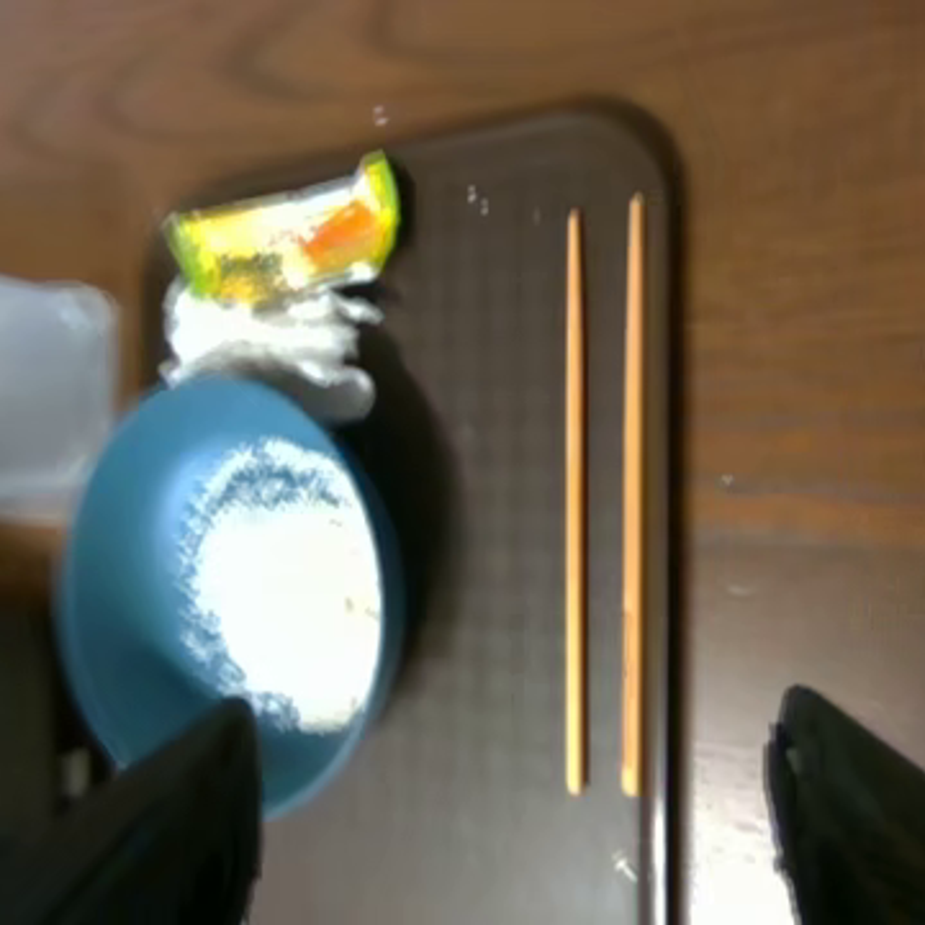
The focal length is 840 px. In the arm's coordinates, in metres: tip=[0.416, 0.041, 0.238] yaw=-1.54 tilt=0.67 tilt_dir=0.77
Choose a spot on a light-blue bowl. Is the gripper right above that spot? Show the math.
Light-blue bowl: at (219, 450)
Going straight down, the gripper lands at: (812, 580)
Error right in the image ~ -0.289 m
Error up in the image ~ 0.055 m
Image right, in the arm's axes = (cos(yaw), sin(yaw)) = (cos(-1.54), sin(-1.54)) = (0.031, -1.000)
Image up, in the arm's axes = (-sin(yaw), cos(yaw)) = (1.000, 0.031)
Move = error right * image right + error up * image up = -0.289 * (0.031, -1.000) + 0.055 * (1.000, 0.031) = (0.046, 0.291) m
Target = tip + move = (0.416, 0.041) + (0.046, 0.291) = (0.462, 0.332) m
Distance to move = sqrt(0.046**2 + 0.291**2) = 0.295 m
Lined up (within 0.02 m)? 0.295 >= 0.02, so no
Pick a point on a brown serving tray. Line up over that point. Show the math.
Brown serving tray: at (448, 838)
Going straight down, the gripper lands at: (812, 580)
Error right in the image ~ -0.158 m
Error up in the image ~ -0.124 m
Image right, in the arm's axes = (cos(yaw), sin(yaw)) = (cos(-1.54), sin(-1.54)) = (0.031, -1.000)
Image up, in the arm's axes = (-sin(yaw), cos(yaw)) = (1.000, 0.031)
Move = error right * image right + error up * image up = -0.158 * (0.031, -1.000) + (-0.124) * (1.000, 0.031) = (-0.129, 0.154) m
Target = tip + move = (0.416, 0.041) + (-0.129, 0.154) = (0.287, 0.195) m
Distance to move = sqrt((-0.129)**2 + 0.154**2) = 0.201 m
Already lined up (within 0.02 m)? 0.201 >= 0.02, so no
